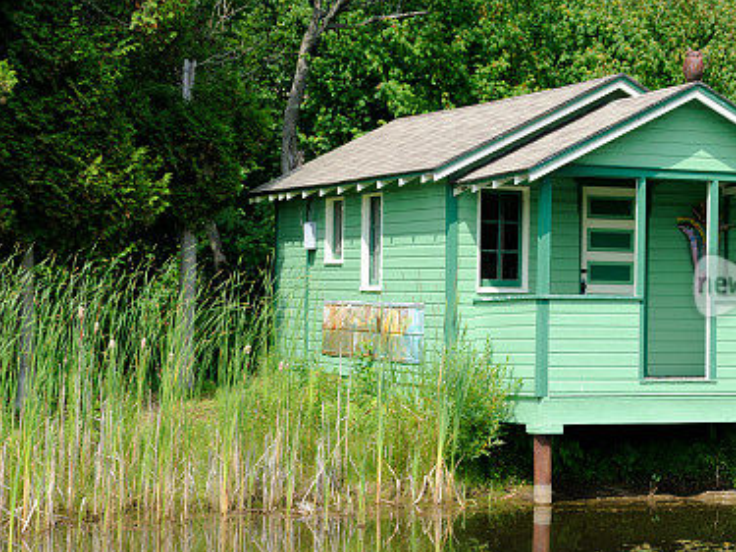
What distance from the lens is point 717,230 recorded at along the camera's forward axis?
1672 cm

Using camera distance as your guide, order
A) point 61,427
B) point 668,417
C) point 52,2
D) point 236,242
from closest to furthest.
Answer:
point 61,427 < point 668,417 < point 52,2 < point 236,242

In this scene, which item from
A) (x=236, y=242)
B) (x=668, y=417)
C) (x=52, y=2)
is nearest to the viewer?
(x=668, y=417)

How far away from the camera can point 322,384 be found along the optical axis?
15.0m

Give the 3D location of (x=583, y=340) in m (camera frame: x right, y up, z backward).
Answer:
(2.30, -0.69, -14.87)

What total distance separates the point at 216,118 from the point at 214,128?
0.22 m

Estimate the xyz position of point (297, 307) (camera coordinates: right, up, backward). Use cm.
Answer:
(-104, -46, -2045)

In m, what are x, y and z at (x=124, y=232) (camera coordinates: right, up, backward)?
(-3.46, 0.61, -19.76)

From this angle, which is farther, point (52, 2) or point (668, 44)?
point (668, 44)

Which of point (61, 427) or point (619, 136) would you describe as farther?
point (619, 136)

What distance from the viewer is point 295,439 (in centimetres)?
1341

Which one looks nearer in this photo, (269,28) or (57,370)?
(57,370)

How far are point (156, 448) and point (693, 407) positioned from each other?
5980 mm

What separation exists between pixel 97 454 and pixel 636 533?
509cm

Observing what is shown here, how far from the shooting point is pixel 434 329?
16.7m

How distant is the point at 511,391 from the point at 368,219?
500 centimetres

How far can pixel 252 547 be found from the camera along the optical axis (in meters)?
11.9

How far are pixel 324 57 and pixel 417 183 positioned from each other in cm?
902

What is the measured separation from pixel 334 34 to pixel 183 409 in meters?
13.4

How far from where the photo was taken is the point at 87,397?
489 inches

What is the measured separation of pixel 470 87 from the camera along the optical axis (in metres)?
25.7

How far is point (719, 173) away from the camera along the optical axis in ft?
50.9

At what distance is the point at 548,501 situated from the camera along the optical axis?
14803mm
